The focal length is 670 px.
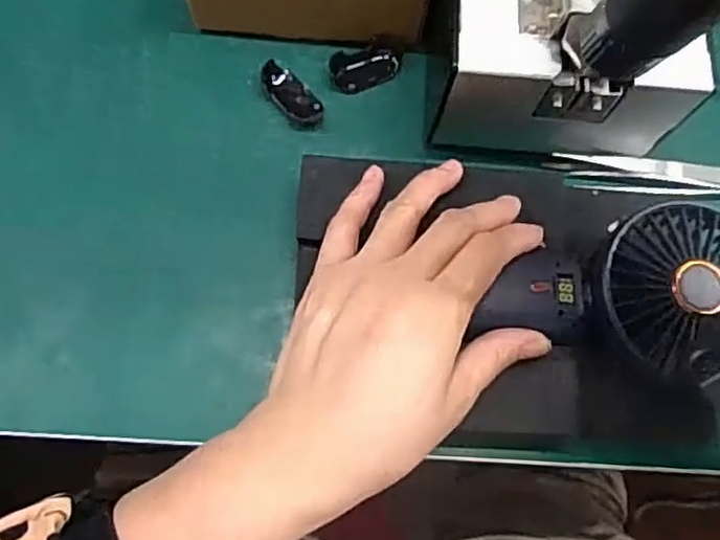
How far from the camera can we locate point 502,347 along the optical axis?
30.2 cm

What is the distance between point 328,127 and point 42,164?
0.165 meters

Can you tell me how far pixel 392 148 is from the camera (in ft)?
1.281

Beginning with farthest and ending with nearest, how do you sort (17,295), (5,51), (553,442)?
(5,51)
(17,295)
(553,442)

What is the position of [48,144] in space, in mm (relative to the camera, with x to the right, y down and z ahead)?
(-181, -73, 388)

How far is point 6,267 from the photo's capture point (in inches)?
14.26

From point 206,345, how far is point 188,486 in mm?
98

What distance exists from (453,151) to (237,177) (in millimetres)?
126

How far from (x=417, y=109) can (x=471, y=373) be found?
0.173 m

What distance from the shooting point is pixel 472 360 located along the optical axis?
29.5 cm

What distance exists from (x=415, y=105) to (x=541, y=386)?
0.179 metres

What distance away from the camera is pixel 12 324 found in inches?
13.78

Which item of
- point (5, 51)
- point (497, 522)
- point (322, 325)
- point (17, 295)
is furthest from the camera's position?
point (497, 522)

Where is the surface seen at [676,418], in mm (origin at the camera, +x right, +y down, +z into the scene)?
(146, 68, 308)

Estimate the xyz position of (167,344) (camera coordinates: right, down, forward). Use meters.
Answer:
(-0.101, 0.039, 0.352)

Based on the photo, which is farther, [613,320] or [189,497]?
[613,320]

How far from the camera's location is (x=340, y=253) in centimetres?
30.8

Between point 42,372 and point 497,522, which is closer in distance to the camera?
point 42,372

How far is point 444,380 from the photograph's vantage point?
0.902 ft

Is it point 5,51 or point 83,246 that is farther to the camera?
point 5,51

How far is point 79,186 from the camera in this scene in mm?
381

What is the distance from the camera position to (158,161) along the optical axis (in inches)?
15.36

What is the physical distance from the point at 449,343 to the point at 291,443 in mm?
76
